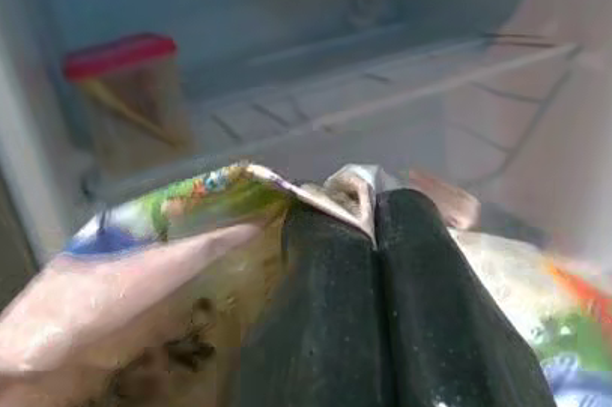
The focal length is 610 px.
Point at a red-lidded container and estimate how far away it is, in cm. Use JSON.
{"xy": [127, 95], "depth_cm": 35.9}
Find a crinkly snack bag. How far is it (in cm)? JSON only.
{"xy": [133, 292], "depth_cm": 8.8}
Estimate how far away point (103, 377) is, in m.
0.091
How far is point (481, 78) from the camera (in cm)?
49.8
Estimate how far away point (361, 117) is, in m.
0.420
